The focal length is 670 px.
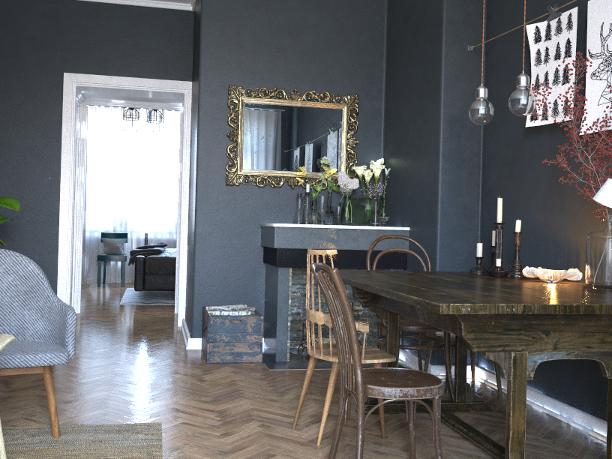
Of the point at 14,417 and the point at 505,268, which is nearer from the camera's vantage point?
the point at 14,417

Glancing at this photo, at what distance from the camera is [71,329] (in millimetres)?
2810

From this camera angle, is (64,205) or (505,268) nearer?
(505,268)

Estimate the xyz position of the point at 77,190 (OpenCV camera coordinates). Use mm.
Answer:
(-2359, -407, 6819)

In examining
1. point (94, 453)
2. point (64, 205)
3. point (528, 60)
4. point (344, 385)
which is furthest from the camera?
point (64, 205)

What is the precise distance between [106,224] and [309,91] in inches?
242

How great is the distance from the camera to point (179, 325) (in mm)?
6155

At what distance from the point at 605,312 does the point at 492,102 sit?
2.43m

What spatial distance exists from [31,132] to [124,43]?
116 cm

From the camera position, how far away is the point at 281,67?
5218mm

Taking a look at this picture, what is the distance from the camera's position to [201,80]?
508cm

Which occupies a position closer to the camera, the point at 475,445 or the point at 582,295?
the point at 582,295

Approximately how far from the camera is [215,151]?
5.11 m

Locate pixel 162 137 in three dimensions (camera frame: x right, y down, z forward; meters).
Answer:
(-2.30, -1.47, 10.58)

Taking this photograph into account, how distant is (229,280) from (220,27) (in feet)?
6.43

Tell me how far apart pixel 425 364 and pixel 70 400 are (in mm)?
2110

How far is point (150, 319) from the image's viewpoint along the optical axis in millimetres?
6582

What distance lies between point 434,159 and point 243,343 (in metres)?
1.79

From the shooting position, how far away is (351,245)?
15.5 ft

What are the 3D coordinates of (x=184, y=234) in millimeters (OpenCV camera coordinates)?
(-1130, 45, 6143)

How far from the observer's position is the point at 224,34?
201 inches

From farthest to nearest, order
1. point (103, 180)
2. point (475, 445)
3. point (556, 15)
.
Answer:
point (103, 180) > point (556, 15) > point (475, 445)

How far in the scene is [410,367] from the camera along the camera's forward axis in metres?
4.61
